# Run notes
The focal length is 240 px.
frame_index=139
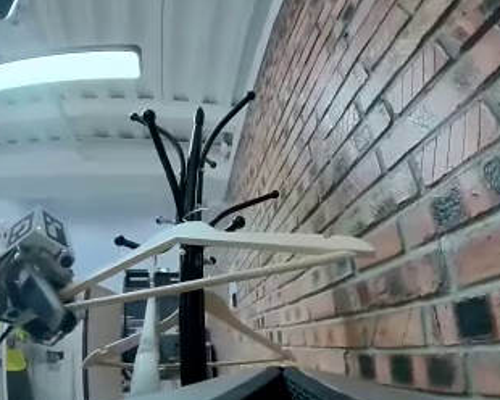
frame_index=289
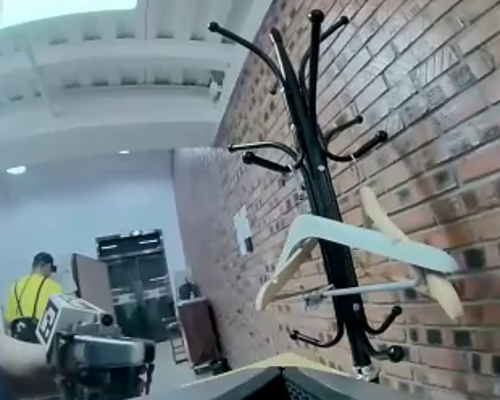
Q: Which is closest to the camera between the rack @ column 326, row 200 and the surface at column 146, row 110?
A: the rack @ column 326, row 200
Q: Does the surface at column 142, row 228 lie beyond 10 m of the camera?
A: no
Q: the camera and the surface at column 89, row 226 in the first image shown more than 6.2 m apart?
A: no
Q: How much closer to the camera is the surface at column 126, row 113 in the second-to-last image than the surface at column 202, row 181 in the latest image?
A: 1.05 m
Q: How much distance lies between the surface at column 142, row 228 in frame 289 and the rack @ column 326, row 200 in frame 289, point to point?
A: 4.94 m
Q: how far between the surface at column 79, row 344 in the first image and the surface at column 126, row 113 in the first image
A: 2.52 m
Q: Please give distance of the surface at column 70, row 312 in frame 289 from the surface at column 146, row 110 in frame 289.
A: 2.06 m
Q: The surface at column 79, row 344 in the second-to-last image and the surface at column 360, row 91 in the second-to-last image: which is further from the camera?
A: the surface at column 79, row 344 in the second-to-last image
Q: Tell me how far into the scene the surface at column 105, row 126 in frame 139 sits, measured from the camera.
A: 2.15 m
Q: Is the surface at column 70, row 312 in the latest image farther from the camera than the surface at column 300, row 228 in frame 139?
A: no
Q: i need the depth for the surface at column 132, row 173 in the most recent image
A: 5.03 m
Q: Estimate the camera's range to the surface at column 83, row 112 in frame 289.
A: 1.84 m
